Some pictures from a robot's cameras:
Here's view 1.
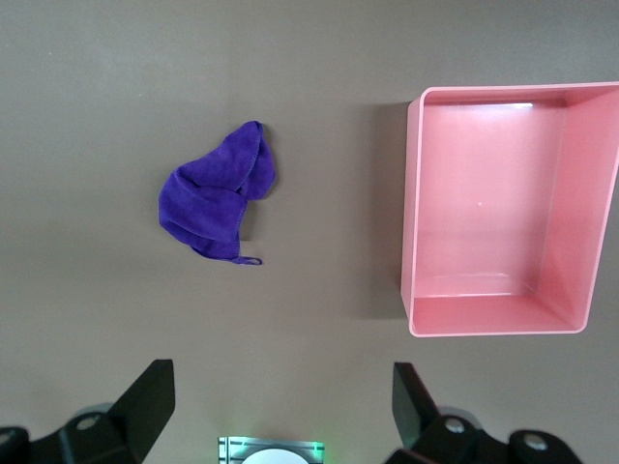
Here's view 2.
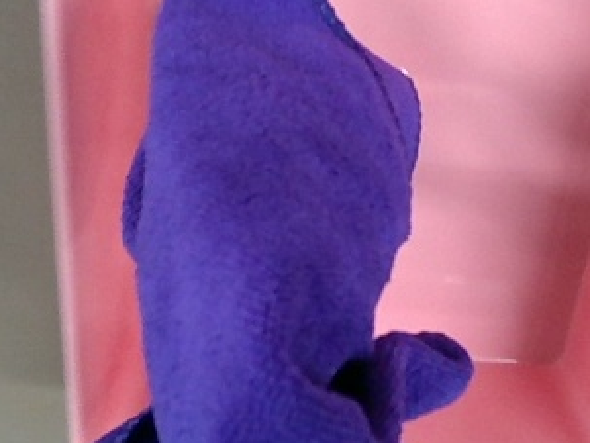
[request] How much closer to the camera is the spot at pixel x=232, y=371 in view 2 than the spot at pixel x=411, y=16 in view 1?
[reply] 381 millimeters
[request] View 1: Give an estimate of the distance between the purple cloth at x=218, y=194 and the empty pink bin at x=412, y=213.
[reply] approximately 263 millimeters
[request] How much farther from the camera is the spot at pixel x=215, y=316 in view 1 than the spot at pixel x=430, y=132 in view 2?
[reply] 275 millimeters
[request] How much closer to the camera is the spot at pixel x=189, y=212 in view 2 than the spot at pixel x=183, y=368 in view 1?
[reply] 529 millimeters
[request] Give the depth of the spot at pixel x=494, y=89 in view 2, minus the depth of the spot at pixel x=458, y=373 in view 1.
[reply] -309 millimeters
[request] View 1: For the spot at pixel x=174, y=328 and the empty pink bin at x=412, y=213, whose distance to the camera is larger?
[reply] the spot at pixel x=174, y=328
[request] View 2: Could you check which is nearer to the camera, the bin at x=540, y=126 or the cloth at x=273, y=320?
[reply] the cloth
